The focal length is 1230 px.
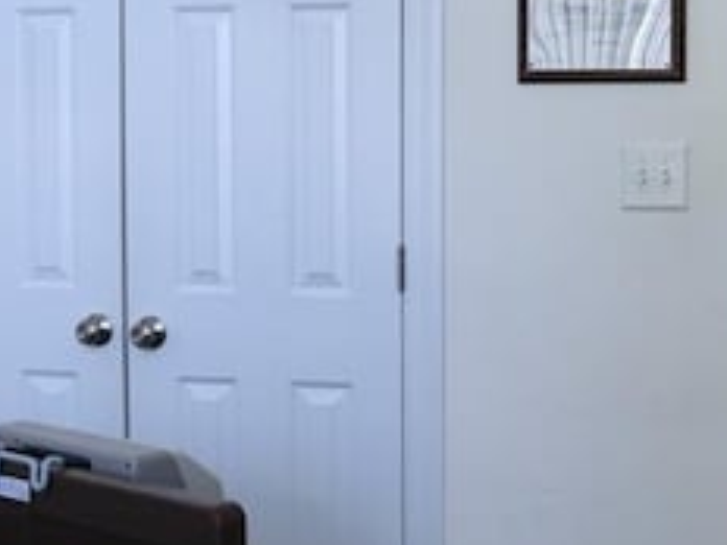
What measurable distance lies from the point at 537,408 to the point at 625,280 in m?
0.31

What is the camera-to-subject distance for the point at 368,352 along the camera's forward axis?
8.40 feet

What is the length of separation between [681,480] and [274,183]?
1024mm

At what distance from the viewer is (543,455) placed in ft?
8.09

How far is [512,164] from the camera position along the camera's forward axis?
2.43m

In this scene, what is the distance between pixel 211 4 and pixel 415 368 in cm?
86

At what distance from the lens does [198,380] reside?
268cm

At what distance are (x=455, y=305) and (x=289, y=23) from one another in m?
0.67

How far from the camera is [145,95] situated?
2.65 m

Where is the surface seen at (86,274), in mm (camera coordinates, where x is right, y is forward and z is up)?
(-586, 2740, 0)

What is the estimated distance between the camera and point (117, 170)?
8.83 ft

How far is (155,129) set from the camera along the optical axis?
265cm

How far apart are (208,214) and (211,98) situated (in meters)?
0.24

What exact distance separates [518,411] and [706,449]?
380mm

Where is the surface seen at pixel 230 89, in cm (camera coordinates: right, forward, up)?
(-27, 259, 38)

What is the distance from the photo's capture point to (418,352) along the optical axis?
2.51 metres

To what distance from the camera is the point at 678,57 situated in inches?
90.7

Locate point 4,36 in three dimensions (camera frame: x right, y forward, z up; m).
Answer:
(-0.77, 2.75, 0.52)
